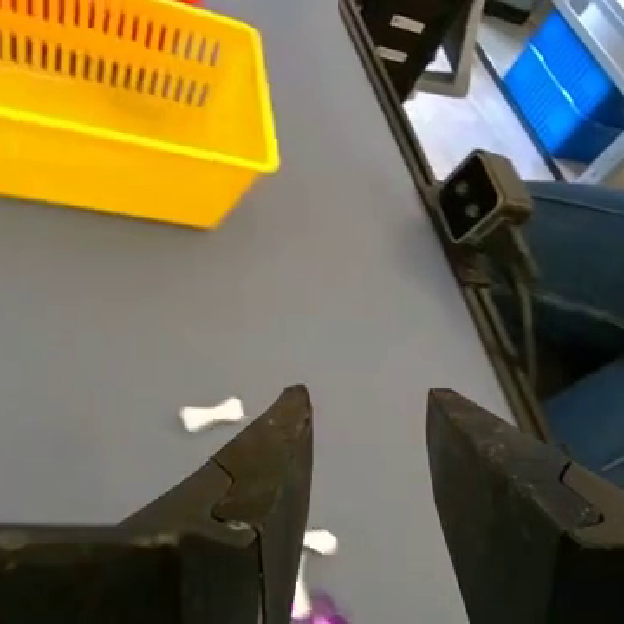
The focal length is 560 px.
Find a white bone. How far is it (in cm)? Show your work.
Pixel: (198, 416)
Edges: (183, 420), (241, 409)
Apparent span = √((241 - 183)² + (420 - 409)²) = 59 px
Physical span ≈ 2.4 cm
Depth = focal length · physical span / apparent span = 560 · 2.4 / 59 = 22.8 cm
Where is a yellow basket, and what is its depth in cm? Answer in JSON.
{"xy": [78, 103], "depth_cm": 29.1}
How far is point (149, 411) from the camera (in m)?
0.220
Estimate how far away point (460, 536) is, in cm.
8.6
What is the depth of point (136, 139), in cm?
21.8
